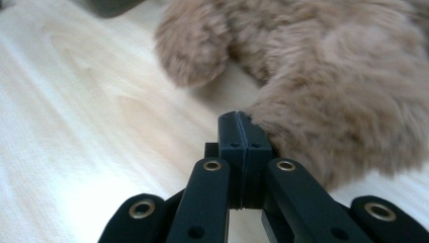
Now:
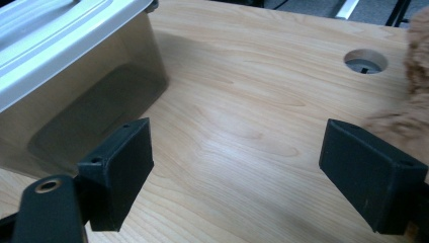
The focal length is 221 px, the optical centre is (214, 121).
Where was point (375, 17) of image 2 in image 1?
out of view
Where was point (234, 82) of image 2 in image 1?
out of view
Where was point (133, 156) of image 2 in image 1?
on the gripper
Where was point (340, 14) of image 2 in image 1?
out of view
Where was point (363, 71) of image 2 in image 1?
out of view
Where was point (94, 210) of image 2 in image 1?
on the gripper
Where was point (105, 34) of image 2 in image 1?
out of view
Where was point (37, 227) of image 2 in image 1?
on the gripper
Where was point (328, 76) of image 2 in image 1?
out of view
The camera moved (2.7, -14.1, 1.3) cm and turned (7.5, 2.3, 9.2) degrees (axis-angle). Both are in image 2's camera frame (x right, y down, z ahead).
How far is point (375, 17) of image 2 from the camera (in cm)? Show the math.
In image 1: out of view, so can't triangulate
Depth by eye: about 126.2 cm
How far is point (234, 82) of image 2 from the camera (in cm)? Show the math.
In image 1: out of view, so can't triangulate
Depth by eye: about 30.4 cm
